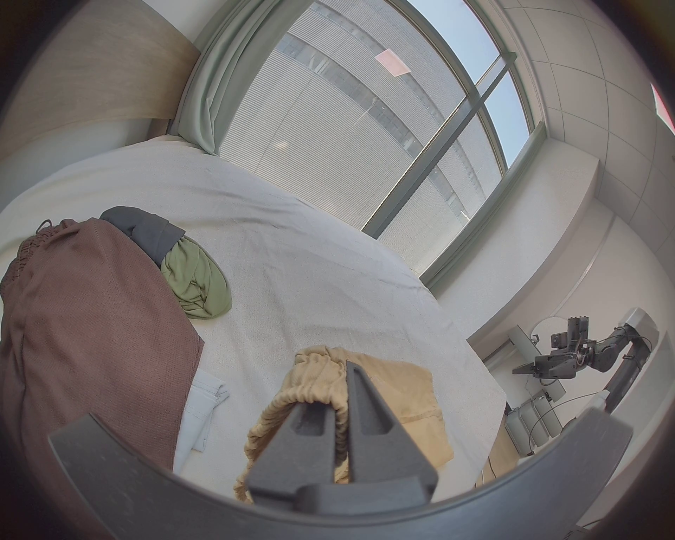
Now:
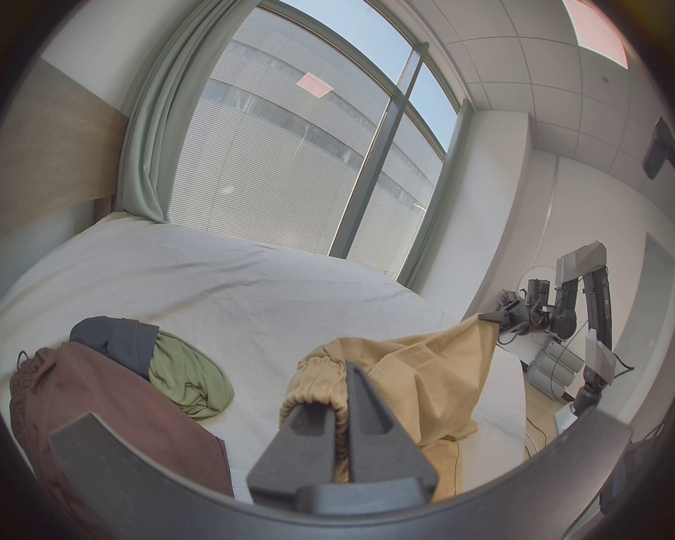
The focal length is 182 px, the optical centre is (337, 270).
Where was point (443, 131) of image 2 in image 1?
[511, 147]
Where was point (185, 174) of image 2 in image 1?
[244, 115]
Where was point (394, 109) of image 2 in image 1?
[466, 108]
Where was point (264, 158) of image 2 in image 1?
[325, 119]
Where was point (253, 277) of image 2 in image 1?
[283, 223]
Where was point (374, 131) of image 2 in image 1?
[441, 124]
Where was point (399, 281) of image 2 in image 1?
[421, 278]
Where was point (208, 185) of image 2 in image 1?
[264, 131]
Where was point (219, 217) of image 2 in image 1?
[267, 164]
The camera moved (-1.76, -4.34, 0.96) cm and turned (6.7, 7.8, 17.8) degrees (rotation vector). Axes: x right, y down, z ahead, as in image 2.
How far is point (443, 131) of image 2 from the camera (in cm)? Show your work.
Match in image 1: (511, 147)
Lens distortion: too large to triangulate
Depth ≈ 165.9 cm
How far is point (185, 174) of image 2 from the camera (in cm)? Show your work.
Match in image 1: (244, 115)
Lens distortion: too large to triangulate
Depth ≈ 79.0 cm
